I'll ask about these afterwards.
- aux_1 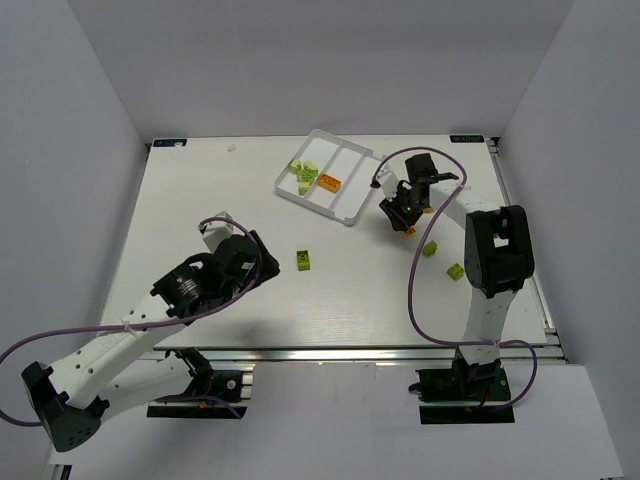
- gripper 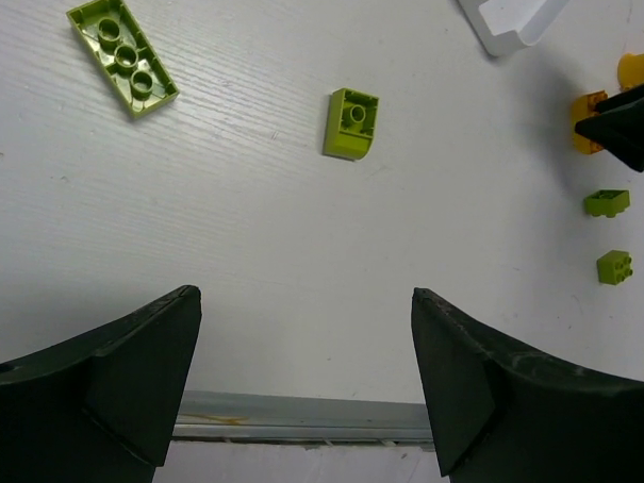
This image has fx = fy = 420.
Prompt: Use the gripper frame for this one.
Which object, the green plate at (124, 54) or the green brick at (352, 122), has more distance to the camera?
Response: green brick

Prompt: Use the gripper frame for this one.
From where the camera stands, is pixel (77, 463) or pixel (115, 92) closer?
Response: pixel (77, 463)

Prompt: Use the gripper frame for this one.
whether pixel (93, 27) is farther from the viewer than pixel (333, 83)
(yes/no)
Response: No

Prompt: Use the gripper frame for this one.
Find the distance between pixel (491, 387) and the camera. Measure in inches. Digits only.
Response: 3.1

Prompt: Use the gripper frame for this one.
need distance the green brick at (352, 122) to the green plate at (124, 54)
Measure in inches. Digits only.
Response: 6.3

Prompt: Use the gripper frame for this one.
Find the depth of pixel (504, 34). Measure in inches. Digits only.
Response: 14.4

